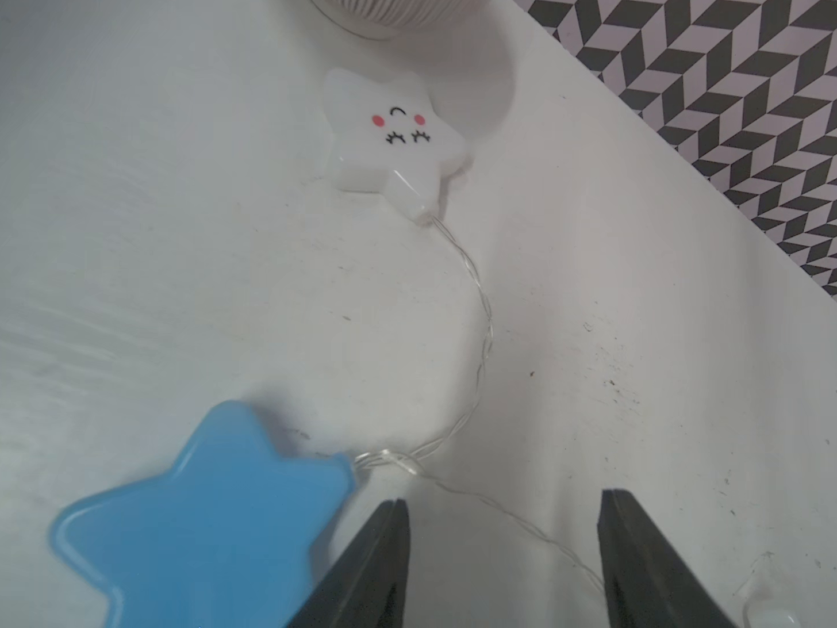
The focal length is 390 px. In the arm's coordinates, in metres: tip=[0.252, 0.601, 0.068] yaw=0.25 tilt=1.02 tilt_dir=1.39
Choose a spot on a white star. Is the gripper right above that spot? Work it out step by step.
White star: pixel (393, 140)
Going straight down, the gripper lands at: (383, 499)
Error right in the picture ≈ -0.015 m (measured in the arm's xy plane; from this camera angle, the point appears right of the landing spot)
Error up in the picture ≈ 0.128 m
Picture right, in the arm's axes = (cos(yaw), sin(yaw)) = (cos(0.25), sin(0.25)) = (0.969, 0.247)
Picture up, in the arm's axes = (-sin(yaw), cos(yaw)) = (-0.247, 0.969)
Move = error right × picture right + error up × picture up = -0.015 × (0.969, 0.247) + 0.128 × (-0.247, 0.969) = (-0.046, 0.120) m
Target = tip + move = (0.252, 0.601) + (-0.046, 0.120) = (0.206, 0.721) m
Length of the move = √((-0.046)² + 0.120²) = 0.129 m
Lined up (within 0.02 m)? 0.129 ≥ 0.02, so no
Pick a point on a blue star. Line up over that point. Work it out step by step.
Blue star: pixel (206, 511)
Going straight down, the gripper lands at: (383, 499)
Error right in the picture ≈ -0.052 m
Error up in the picture ≈ -0.001 m
Picture right, in the arm's axes = (cos(yaw), sin(yaw)) = (cos(0.25), sin(0.25)) = (0.969, 0.247)
Picture up, in the arm's axes = (-sin(yaw), cos(yaw)) = (-0.247, 0.969)
Move = error right × picture right + error up × picture up = -0.052 × (0.969, 0.247) + (-0.001) × (-0.247, 0.969) = (-0.050, -0.014) m
Target = tip + move = (0.252, 0.601) + (-0.050, -0.014) = (0.202, 0.587) m
Length of the move = √((-0.050)² + (-0.014)²) = 0.052 m
Lined up before the move (within 0.02 m)? 0.052 ≥ 0.02, so no
